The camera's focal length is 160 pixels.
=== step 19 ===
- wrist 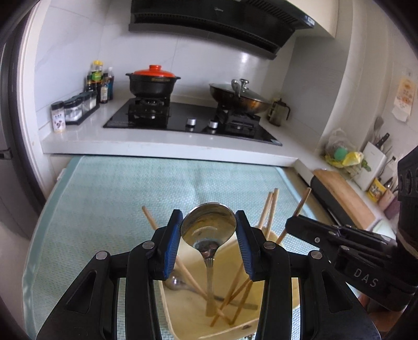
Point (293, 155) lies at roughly 63.8 centimeters from the camera.
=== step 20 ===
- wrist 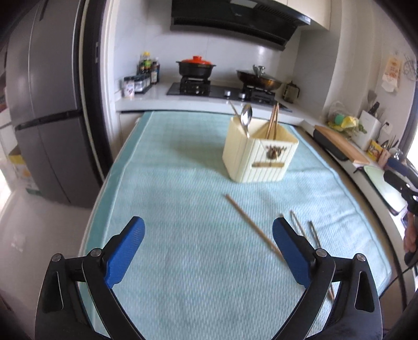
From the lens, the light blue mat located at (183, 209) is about 31.6 centimeters away.
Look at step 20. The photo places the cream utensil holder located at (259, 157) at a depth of 34.7 centimeters.
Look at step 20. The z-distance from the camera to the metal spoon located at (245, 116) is 39.2 centimeters.
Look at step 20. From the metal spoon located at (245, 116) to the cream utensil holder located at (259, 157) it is 12.0 centimeters.
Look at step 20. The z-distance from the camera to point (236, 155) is 36.8 centimeters.
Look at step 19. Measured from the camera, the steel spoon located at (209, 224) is 11.4 centimeters away.
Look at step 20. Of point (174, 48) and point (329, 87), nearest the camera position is point (329, 87).
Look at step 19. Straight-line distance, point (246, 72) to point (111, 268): 113.4 centimeters.
